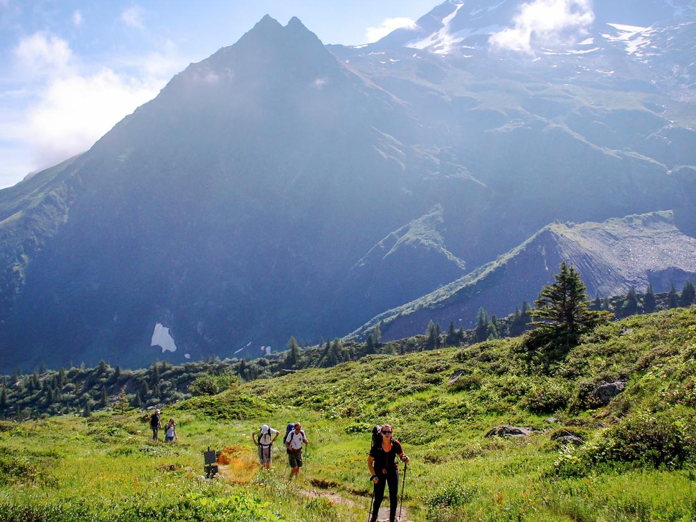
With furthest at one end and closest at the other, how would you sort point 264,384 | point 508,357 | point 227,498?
point 264,384, point 508,357, point 227,498

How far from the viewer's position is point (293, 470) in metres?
18.5

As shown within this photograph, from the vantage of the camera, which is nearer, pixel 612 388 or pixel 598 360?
pixel 612 388

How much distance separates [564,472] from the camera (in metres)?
14.1

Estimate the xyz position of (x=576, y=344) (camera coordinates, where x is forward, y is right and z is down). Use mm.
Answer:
(34683, 15657, 5737)

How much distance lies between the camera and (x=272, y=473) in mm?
17888

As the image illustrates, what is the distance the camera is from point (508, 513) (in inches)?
467

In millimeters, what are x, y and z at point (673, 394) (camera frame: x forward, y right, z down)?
(17681, 11417, 4673)

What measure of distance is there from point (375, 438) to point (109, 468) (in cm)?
1092

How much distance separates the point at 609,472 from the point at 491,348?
30342 millimetres

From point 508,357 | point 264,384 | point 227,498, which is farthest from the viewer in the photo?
point 264,384

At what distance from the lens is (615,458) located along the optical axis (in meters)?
13.9

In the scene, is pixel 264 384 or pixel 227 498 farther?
pixel 264 384

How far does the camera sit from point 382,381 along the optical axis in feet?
143

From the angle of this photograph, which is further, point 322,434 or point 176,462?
point 322,434

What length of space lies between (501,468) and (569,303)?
25509 mm

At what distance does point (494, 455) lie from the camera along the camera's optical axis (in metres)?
19.1

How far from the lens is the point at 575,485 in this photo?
41.8ft

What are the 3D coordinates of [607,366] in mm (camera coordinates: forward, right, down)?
(27918, 14327, 5823)

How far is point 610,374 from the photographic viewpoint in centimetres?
2545

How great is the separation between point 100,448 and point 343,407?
17296mm

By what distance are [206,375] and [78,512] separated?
6354 cm

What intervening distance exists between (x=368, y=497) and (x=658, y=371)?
14.2 m
